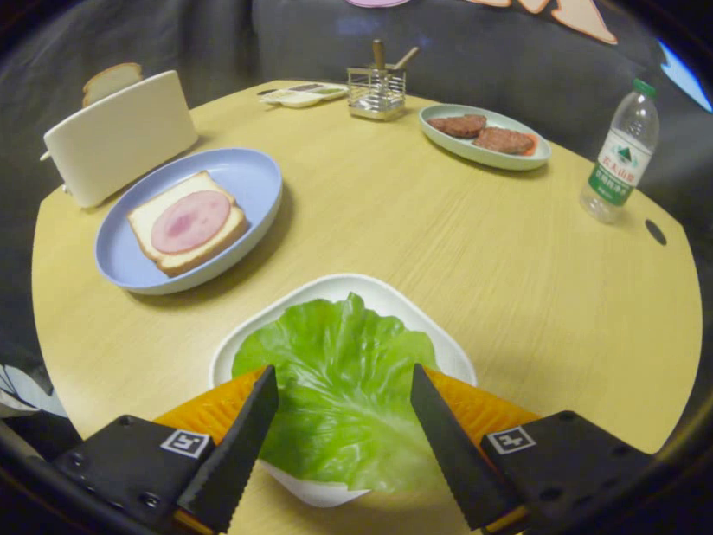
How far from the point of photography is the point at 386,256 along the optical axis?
0.248 m

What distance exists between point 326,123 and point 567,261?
16.70 inches

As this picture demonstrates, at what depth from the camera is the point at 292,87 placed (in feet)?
1.791

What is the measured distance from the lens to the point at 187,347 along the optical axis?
7.47 inches

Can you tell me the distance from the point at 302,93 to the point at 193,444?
676mm

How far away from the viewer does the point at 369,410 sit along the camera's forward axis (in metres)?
0.136

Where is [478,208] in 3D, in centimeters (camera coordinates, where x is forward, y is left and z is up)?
(28.0, -13.2, 7.3)

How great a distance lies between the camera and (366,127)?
1.323 feet

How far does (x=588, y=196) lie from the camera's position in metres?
0.262

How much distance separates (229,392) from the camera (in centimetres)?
11.1

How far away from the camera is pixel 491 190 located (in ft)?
0.979

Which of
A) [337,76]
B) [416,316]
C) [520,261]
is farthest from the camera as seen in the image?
[337,76]

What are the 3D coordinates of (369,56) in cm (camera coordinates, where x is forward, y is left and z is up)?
(56.2, -3.8, 65.6)

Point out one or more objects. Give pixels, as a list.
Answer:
- white square tray (327, 292)

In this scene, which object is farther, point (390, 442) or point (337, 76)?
point (337, 76)

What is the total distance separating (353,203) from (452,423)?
0.255m

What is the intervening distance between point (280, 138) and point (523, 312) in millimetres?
427

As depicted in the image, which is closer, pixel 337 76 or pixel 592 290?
pixel 592 290
